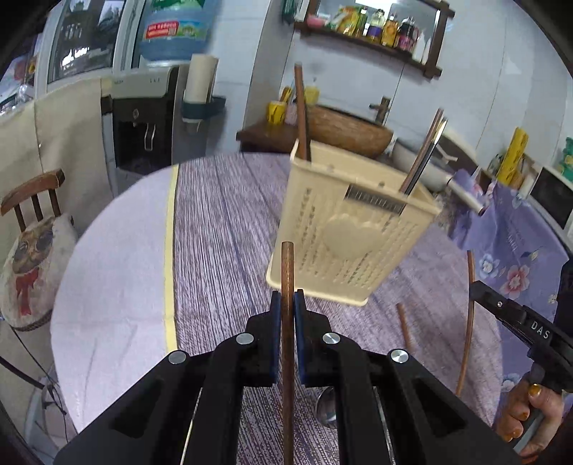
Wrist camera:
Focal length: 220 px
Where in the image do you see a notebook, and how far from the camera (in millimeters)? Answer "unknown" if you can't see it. unknown
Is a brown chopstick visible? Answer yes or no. Yes
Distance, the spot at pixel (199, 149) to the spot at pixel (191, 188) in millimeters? 572
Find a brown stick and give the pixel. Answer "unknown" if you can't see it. (302, 111)
